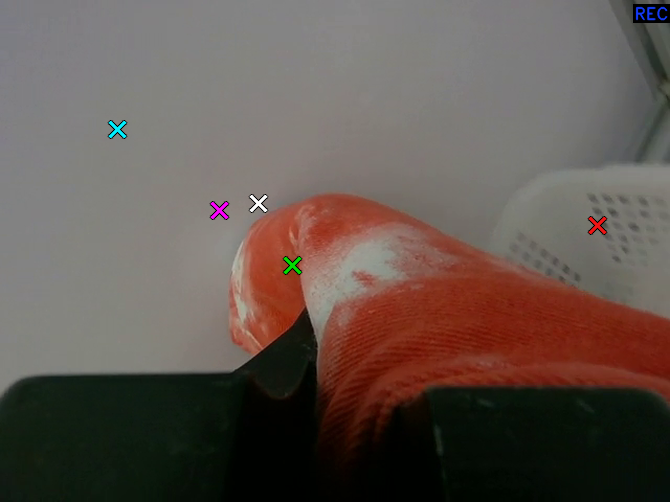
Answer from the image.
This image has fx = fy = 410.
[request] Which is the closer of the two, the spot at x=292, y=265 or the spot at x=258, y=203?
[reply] spot at x=292, y=265
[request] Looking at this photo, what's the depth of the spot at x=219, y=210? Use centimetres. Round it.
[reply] 24
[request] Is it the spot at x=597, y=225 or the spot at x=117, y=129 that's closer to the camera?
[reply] spot at x=117, y=129
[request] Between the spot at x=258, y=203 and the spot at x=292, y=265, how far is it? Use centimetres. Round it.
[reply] 8
